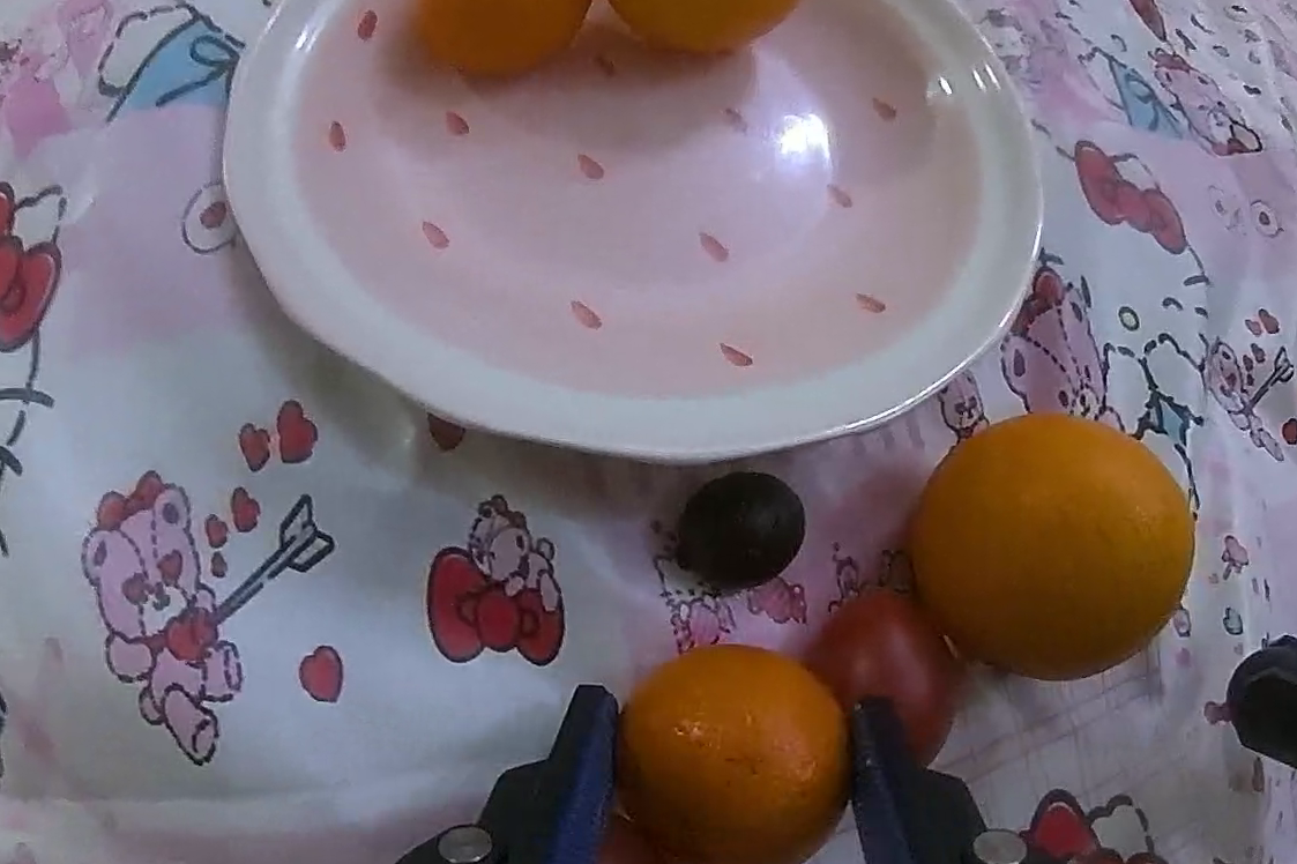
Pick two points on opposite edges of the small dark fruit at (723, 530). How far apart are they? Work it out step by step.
True span ≈ 2.5 cm
Edge pixels: (677, 530), (804, 530)
Span in the image = 804 - 677 = 127 px
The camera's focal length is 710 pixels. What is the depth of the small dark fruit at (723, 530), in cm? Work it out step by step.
Distance from the camera = focal length * true span / span in the image = 710 * 2.5 / 127 = 14.0 cm
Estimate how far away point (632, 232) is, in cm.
15.3
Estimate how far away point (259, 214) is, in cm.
10.6
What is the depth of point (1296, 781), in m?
0.178
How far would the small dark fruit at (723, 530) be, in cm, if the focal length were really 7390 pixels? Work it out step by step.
Distance from the camera = focal length * true span / span in the image = 7390 * 2.5 / 127 = 145.5 cm
